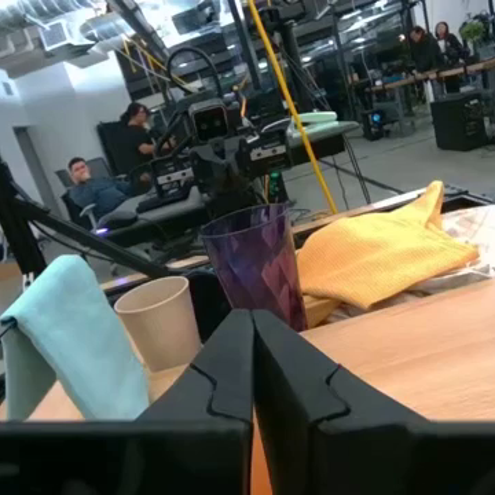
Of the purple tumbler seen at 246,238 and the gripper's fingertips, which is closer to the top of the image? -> The purple tumbler seen at 246,238.
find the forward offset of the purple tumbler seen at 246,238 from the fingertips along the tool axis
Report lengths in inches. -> 11.3 inches.
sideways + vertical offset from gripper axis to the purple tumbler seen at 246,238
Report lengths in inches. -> Right 0.7 inches, down 2.9 inches.
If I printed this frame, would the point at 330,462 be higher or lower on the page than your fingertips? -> Lower.
